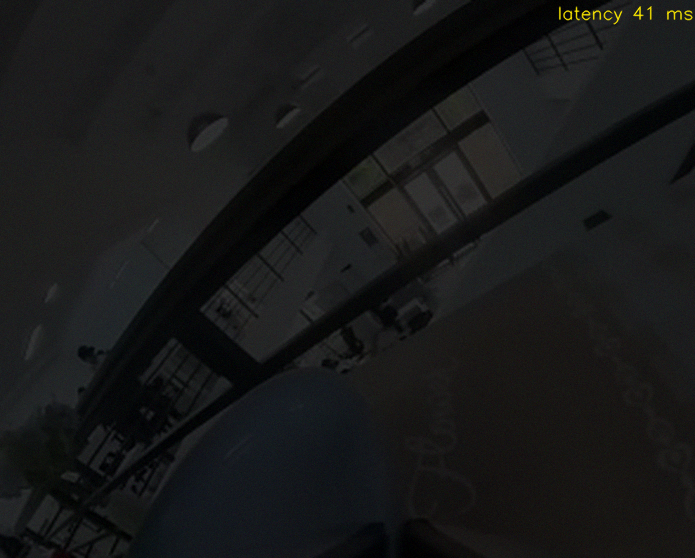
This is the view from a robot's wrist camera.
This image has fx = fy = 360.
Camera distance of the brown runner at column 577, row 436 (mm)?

Its depth is about 183 millimeters.

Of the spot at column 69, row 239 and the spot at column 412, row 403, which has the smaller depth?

Looks like the spot at column 412, row 403.

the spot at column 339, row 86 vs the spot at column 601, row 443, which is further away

The spot at column 339, row 86 is further.

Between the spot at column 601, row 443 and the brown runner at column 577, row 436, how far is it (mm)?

That's roughly 17 millimeters.

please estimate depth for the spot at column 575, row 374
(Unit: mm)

That's 222 millimeters.

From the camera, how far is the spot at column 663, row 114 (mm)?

Depth: 361 millimeters.

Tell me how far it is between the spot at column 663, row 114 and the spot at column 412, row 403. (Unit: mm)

498 millimeters or so.

